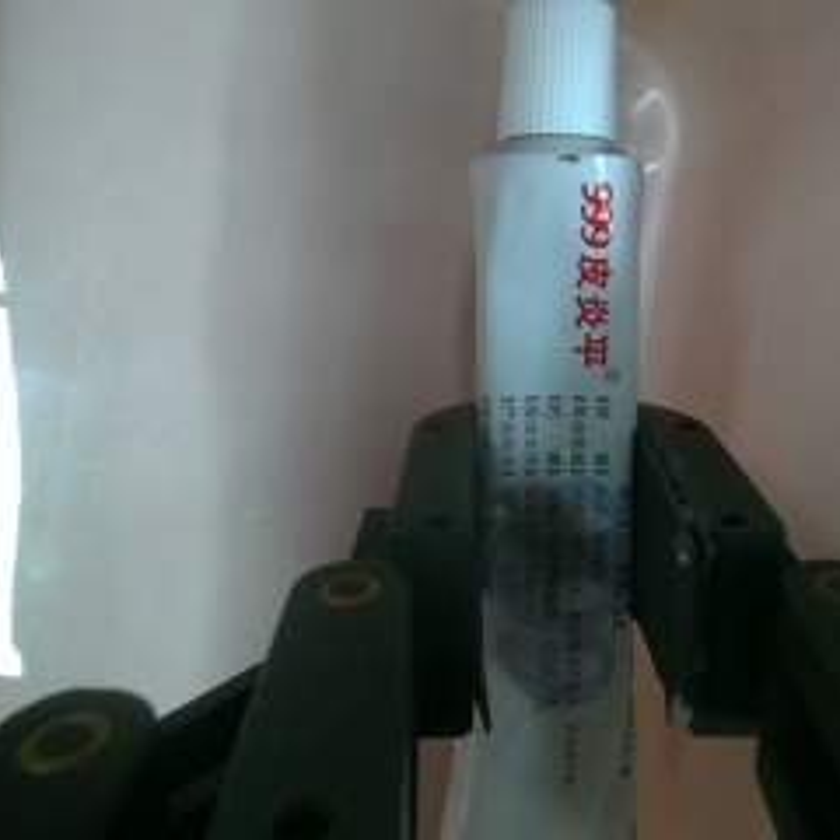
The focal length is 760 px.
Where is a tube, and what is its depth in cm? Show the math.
Location: (540, 775)
Edges: (482, 419), (636, 421)
Span in the image = √((636 - 482)² + (421 - 419)²) = 154 px
Real span ≈ 2.0 cm
Distance = focal length × real span / span in the image = 760 × 2.0 / 154 = 9.9 cm
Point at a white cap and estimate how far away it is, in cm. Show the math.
Location: (561, 96)
Edges: (505, 70), (614, 70)
Span in the image = 614 - 505 = 109 px
Real span ≈ 1.4 cm
Distance = focal length × real span / span in the image = 760 × 1.4 / 109 = 9.8 cm
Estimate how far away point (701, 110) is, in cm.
14.9
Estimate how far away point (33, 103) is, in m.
0.120
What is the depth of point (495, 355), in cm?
9.7
